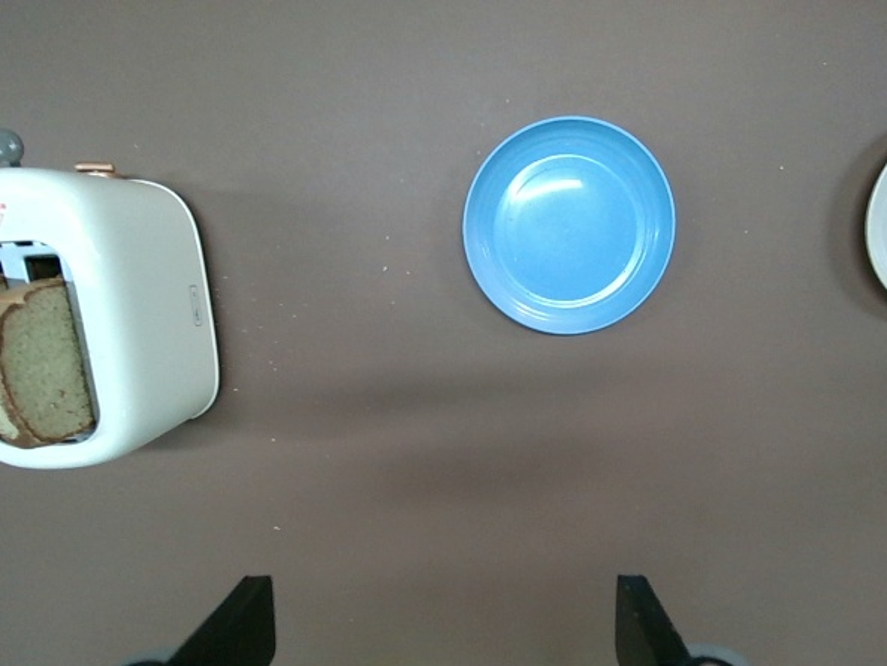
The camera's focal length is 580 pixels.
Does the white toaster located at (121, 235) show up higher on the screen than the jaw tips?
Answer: yes
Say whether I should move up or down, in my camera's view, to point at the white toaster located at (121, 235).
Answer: up
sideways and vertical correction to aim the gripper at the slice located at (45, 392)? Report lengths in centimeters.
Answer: left 28.6cm, up 2.4cm
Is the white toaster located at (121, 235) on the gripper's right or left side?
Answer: left
